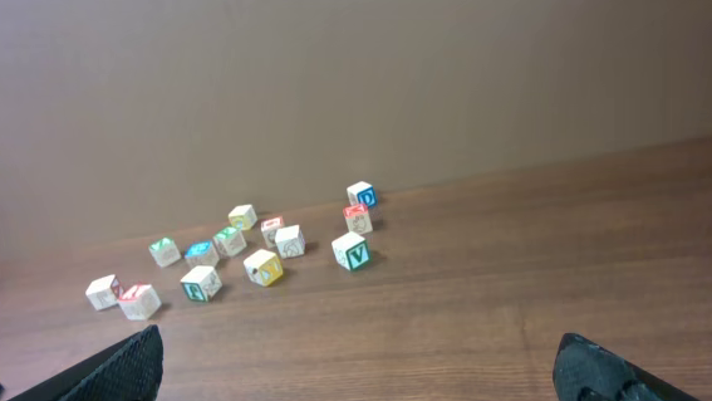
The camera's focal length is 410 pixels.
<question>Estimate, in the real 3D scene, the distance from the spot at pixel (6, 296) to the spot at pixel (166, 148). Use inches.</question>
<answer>About 13.3 inches.</answer>
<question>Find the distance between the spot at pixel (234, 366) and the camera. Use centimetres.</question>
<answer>About 36.3 centimetres.</answer>
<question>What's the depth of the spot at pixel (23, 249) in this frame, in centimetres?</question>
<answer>About 77.7 centimetres.</answer>
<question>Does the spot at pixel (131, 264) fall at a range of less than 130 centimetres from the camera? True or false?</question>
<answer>True.</answer>
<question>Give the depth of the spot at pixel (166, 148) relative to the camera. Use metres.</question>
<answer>About 0.637 metres.</answer>
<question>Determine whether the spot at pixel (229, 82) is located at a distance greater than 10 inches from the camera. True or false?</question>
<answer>True.</answer>
